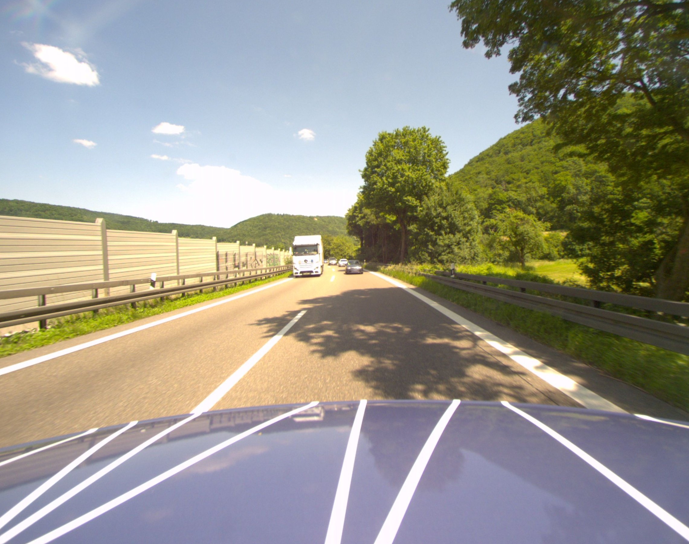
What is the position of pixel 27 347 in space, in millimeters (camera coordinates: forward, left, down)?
(6177, 6429, 1531)

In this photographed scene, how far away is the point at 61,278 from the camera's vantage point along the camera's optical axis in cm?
895

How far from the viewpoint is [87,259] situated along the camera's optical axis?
9.69m

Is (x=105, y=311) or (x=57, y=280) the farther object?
(x=57, y=280)

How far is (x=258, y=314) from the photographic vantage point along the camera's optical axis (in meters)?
9.20

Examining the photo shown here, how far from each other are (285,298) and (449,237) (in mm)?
16394

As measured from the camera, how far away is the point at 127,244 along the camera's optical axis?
446 inches

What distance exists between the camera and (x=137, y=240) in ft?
38.7

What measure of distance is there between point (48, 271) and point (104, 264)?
177 cm

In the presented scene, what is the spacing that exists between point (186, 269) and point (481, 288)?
1424cm

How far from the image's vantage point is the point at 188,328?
7.74m

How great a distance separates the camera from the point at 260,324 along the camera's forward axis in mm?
7746

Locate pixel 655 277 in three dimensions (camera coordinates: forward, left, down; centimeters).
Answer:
(583, -719, 13)

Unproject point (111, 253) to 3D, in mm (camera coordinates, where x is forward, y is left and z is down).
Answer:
(10596, 8354, -686)

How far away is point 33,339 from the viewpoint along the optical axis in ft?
22.8

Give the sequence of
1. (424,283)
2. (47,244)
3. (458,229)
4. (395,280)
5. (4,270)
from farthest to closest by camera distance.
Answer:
1. (458,229)
2. (395,280)
3. (424,283)
4. (47,244)
5. (4,270)

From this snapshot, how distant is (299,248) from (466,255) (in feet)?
50.9

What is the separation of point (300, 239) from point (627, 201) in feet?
77.6

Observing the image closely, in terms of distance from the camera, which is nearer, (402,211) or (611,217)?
(611,217)

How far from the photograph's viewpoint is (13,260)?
7.78 metres

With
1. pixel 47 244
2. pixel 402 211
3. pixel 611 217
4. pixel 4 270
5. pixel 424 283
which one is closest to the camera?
pixel 611 217

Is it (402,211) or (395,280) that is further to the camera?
(402,211)

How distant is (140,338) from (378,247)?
4772 centimetres
